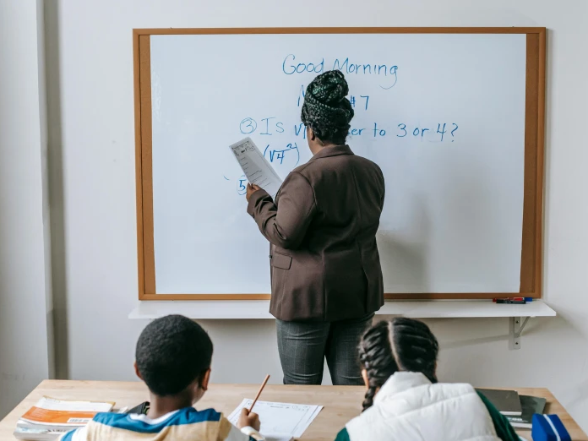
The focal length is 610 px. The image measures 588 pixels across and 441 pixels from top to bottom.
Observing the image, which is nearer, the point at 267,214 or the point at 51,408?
the point at 51,408

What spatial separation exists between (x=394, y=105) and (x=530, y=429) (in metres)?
1.40

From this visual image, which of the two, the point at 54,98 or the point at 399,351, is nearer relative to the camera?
the point at 399,351

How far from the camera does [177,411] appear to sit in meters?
1.19

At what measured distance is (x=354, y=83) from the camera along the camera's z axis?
8.00 ft

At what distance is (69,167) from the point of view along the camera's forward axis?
2.55 m

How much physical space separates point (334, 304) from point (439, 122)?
0.95 meters

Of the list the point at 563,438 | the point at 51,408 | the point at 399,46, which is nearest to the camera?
the point at 563,438

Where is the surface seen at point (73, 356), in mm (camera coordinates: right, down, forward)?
(-947, 585, 2651)

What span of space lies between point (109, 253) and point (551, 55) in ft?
6.48

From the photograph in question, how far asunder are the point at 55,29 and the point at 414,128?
4.93 feet

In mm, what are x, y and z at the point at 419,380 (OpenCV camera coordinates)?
(232, 296, 1128)

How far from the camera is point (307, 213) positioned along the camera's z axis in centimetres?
187

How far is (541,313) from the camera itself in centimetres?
237

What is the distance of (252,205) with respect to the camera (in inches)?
81.7

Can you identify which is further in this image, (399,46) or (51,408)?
(399,46)

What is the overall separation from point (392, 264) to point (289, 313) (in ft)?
2.36

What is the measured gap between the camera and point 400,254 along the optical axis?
2.51 m

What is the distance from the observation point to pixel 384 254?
2.51 meters

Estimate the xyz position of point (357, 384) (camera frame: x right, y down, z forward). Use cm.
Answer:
(21, 54, 202)

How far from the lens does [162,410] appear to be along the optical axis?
124 cm

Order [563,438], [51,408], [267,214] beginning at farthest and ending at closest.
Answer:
1. [267,214]
2. [51,408]
3. [563,438]

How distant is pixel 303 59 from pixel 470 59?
2.18 feet
